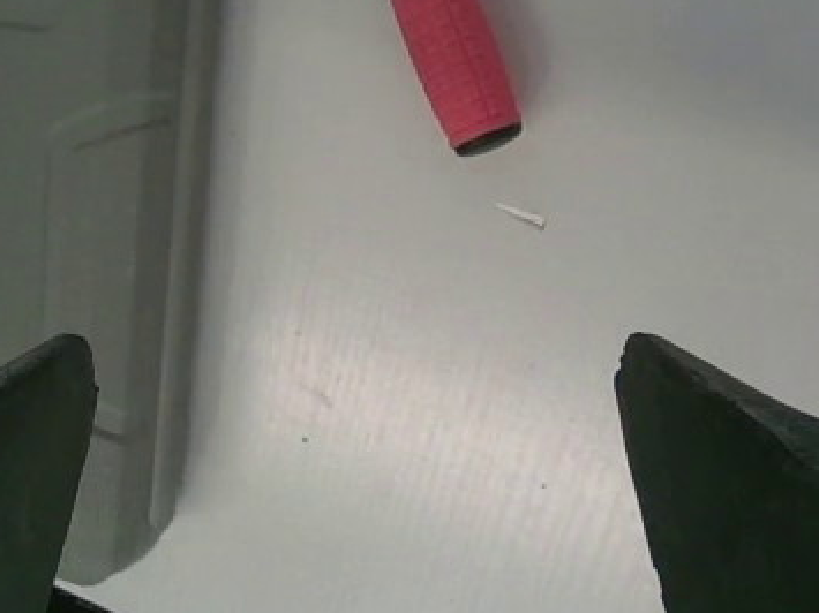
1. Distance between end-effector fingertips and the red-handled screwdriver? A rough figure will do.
110 mm
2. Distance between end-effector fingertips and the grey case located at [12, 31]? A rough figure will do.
146 mm
